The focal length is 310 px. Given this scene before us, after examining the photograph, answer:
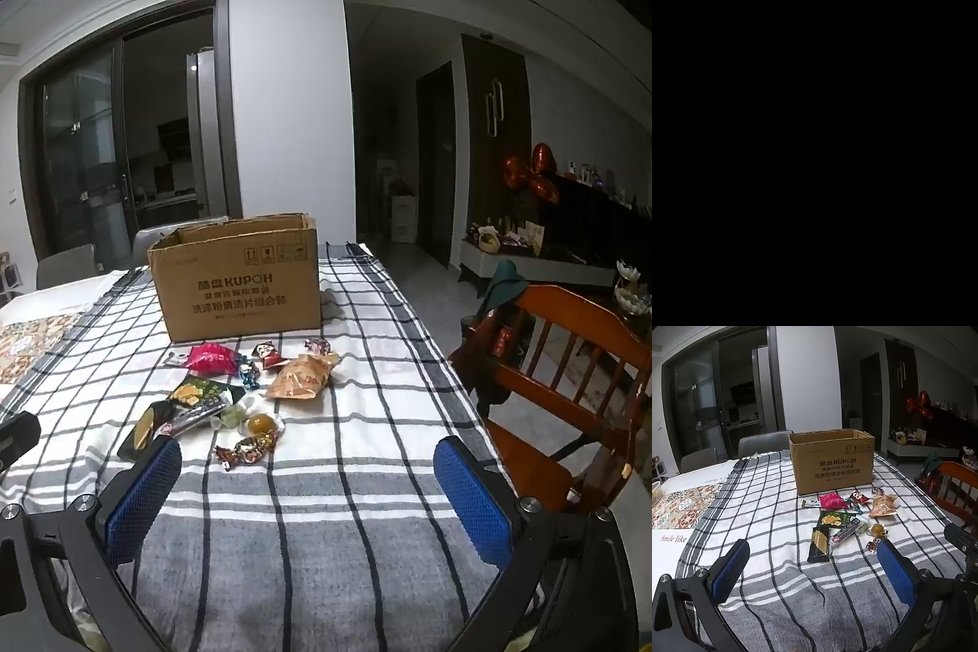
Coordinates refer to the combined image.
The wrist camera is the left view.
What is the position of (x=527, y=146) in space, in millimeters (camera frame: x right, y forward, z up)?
(1772, 1943, 1591)

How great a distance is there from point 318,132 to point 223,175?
1.814 ft

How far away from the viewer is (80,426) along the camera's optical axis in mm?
276

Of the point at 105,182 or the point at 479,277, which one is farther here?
the point at 479,277

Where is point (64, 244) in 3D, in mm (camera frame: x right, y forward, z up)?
(-1801, 1526, 612)

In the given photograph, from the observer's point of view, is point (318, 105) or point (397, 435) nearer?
point (397, 435)

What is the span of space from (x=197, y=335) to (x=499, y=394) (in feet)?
1.950

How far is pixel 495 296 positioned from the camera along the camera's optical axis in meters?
0.514

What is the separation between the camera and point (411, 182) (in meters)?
3.402

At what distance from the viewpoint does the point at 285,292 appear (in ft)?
1.379

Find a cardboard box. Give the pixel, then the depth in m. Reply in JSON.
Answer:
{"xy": [237, 281], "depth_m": 0.401}

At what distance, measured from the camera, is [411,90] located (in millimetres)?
2808

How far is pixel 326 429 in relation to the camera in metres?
0.292

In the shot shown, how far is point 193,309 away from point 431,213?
3328 millimetres

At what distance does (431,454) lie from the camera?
258mm

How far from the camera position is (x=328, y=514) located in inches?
8.30

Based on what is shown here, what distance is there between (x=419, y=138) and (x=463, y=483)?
3.823 meters

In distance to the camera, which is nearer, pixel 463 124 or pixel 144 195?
pixel 463 124

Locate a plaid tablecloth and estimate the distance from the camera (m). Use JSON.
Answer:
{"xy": [303, 527], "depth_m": 0.201}
